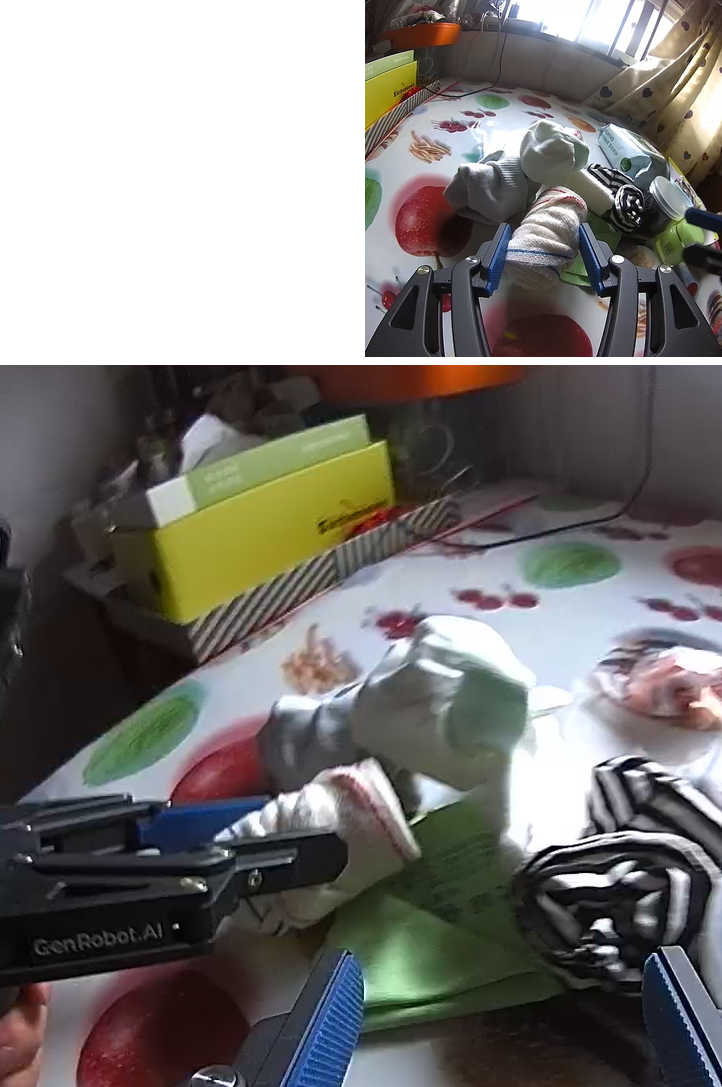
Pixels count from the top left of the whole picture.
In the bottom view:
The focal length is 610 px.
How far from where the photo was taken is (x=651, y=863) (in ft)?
0.577

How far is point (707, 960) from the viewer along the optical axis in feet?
0.408

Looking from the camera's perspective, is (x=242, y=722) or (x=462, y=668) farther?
(x=242, y=722)

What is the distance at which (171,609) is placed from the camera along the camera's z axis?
535mm

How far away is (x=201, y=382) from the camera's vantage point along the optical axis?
96.6 cm

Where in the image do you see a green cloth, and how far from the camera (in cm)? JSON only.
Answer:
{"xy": [442, 934], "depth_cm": 21.0}

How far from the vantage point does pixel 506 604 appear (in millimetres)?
425

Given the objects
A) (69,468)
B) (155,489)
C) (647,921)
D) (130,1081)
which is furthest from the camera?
(69,468)

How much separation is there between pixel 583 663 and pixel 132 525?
43.4cm

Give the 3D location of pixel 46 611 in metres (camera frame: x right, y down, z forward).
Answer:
(-0.615, -0.230, 1.044)

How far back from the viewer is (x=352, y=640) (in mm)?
426

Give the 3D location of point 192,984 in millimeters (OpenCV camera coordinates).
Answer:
(-74, 103, 229)

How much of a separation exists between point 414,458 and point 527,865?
2.016ft

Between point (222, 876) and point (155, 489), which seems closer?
point (222, 876)

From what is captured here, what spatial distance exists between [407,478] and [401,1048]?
64.7cm

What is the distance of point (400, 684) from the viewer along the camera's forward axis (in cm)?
23.8

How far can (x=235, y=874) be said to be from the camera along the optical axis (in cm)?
17.2

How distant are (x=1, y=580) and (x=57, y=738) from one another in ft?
3.756
